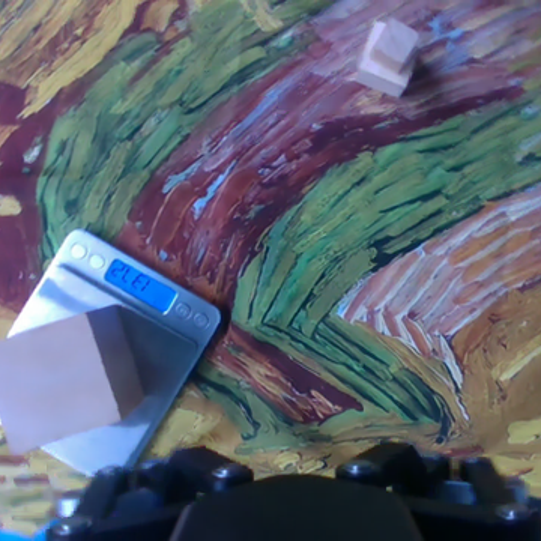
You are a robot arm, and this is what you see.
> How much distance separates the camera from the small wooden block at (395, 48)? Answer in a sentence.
That's 15.0 in.
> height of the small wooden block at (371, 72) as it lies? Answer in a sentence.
I'd say 1.2 in.
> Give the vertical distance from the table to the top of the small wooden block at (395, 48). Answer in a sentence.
Its top is 1.8 in up.
